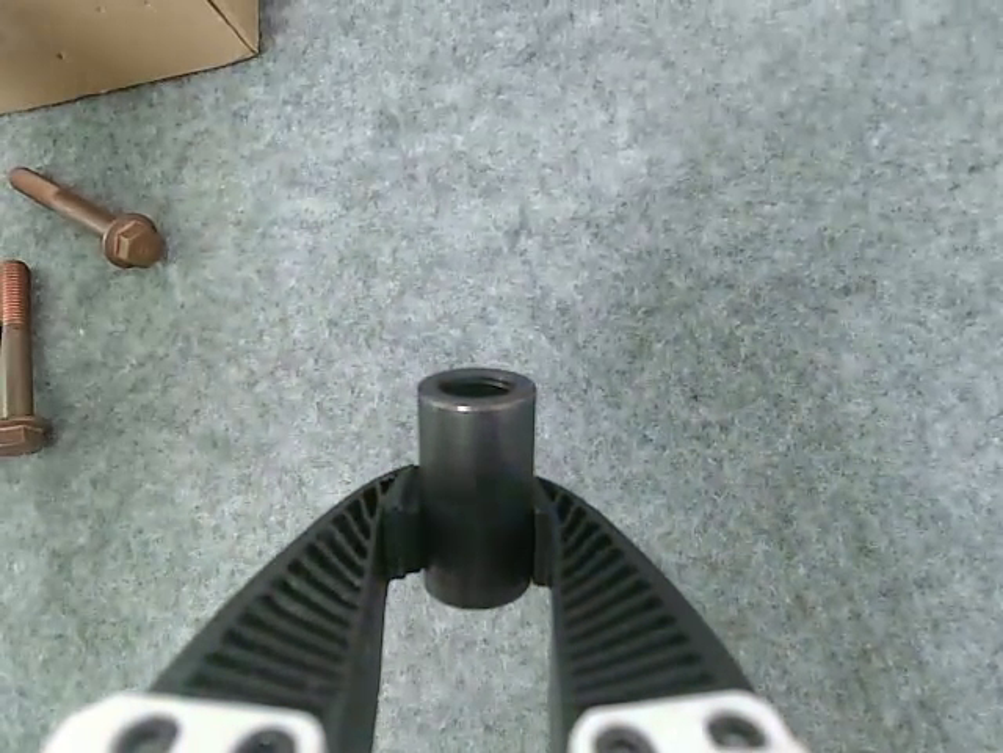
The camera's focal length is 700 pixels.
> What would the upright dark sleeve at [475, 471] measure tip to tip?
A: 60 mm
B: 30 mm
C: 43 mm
C
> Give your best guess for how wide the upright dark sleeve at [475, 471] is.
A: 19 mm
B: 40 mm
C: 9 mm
A
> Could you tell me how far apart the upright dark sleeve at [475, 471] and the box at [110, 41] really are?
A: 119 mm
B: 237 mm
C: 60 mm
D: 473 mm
B
